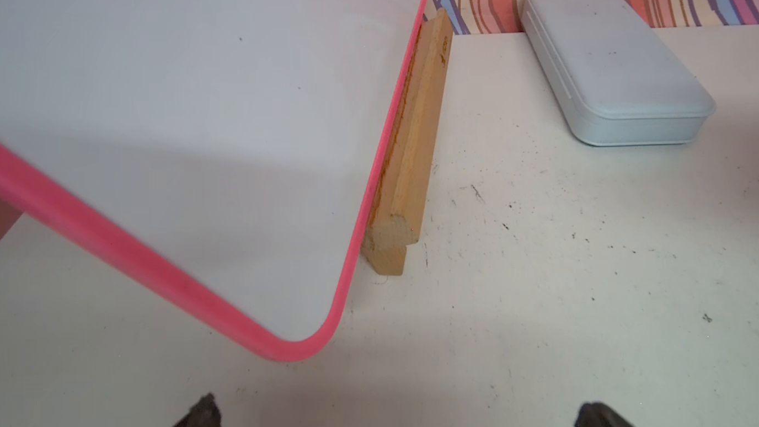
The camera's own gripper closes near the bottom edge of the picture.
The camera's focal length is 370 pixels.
Camera frame question: should the TCP go up or down to point at the wooden stand at x=394, y=225?
up

How much reach is still needed along the approach axis to get level with the wooden stand at x=394, y=225?
7.8 centimetres

